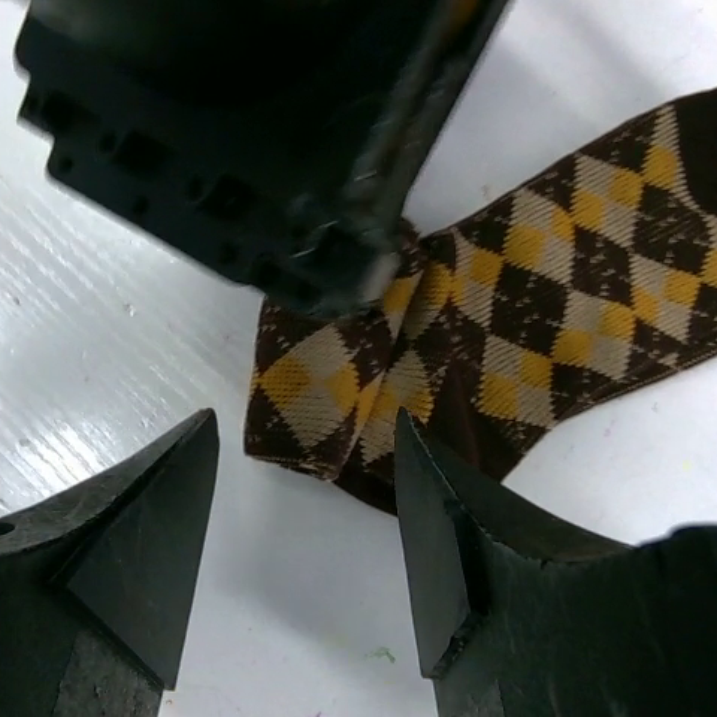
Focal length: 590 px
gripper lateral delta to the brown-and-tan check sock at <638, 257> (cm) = right: 11.6
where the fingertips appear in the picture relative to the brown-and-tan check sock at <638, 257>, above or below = below
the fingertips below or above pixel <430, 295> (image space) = below
